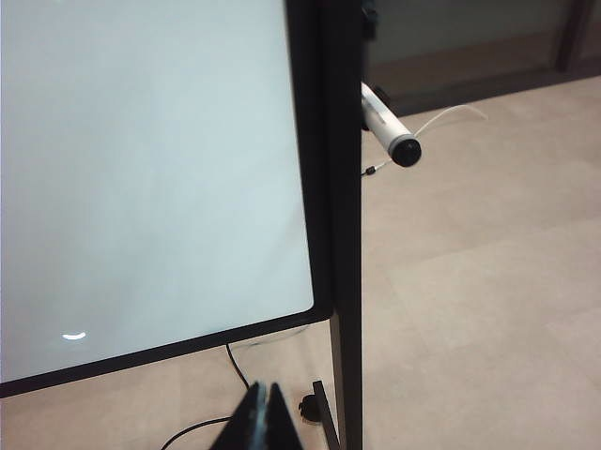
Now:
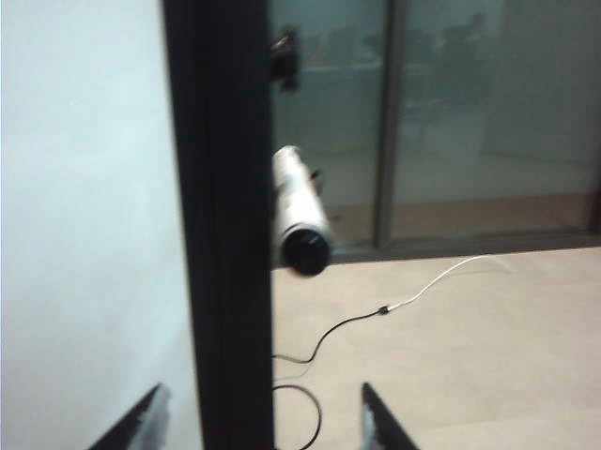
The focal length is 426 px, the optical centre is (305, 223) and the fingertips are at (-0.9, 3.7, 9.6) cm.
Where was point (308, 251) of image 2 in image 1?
[411, 153]
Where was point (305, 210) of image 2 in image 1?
[398, 125]
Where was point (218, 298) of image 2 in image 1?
[326, 187]
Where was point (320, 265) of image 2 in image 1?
[417, 160]
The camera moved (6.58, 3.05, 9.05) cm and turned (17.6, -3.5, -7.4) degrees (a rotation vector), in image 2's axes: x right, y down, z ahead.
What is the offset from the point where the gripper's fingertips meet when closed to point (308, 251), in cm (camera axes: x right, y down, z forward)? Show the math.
In image 1: (411, 153)
Lens distortion: small
With the camera's turn undone = (411, 153) rotated by (-17.6, 3.5, 7.4) degrees = (439, 301)
Shift in x = 439 - 308 = 131 px
Pixels from centre = 439 - 305 = 134 px
Depth = (focal length · move right - pixels from centre · move ahead) / shift = (426 · 6.58 - 134 · 9.05) / 131 = (2803.08 - 1212.7) / 131 = 1590.38 / 131 = 12.1 cm
Right of the camera = (x - centre x) · depth / focal length = (308 - 305) · 12.1 / 426 = 0.1 cm
Down from the camera = (y - centre y) · depth / focal length = (251 - 223) · 12.1 / 426 = 0.8 cm
From the fingertips = (right, down, depth) - fingertips = (0.1, 0.8, 12.1) - (-0.9, 3.7, 9.6) = (1.0, -2.9, 2.5) cm
Would closing now pinch that exact spot? no
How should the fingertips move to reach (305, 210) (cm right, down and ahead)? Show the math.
In image 1: (398, 125)
Lens distortion: small
With the camera's turn undone = (398, 125) rotated by (-17.6, 3.5, 7.4) degrees = (427, 271)
Shift in x = 427 - 305 = 122 px
Pixels from centre = 427 - 305 = 122 px
Depth = (focal length · move right - pixels from centre · move ahead) / shift = (426 · 6.58 - 122 · 9.05) / 122 = (2803.08 - 1104.1) / 122 = 1698.98 / 122 = 13.9 cm
Right of the camera = (x - centre x) · depth / focal length = (305 - 305) · 13.9 / 426 = 0.0 cm
Down from the camera = (y - centre y) · depth / focal length = (210 - 223) · 13.9 / 426 = -0.4 cm
From the fingertips = (right, down, depth) - fingertips = (0.0, -0.4, 13.9) - (-0.9, 3.7, 9.6) = (0.9, -4.1, 4.3) cm
Would closing now pinch that exact spot? no
